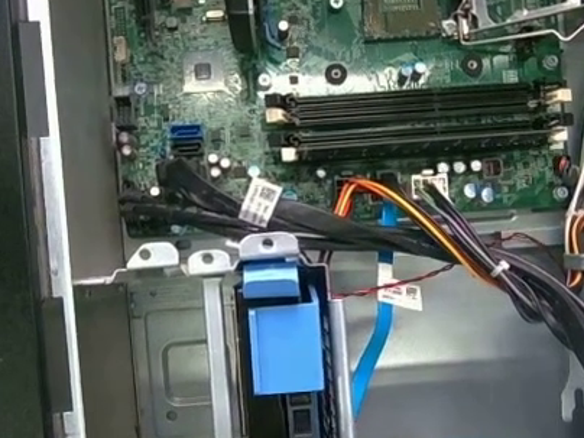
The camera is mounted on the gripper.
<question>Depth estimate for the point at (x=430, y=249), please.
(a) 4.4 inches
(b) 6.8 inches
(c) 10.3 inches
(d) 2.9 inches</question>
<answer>(c)</answer>
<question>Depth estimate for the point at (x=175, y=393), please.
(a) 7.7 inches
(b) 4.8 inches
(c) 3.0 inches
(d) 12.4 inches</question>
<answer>(d)</answer>
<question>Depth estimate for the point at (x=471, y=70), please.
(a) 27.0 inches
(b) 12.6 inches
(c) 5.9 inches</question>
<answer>(b)</answer>
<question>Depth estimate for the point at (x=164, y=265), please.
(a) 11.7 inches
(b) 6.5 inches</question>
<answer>(b)</answer>
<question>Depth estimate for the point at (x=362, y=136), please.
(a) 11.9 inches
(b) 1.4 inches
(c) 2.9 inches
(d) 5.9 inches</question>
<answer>(a)</answer>
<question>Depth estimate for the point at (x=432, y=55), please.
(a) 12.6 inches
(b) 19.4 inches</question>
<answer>(a)</answer>
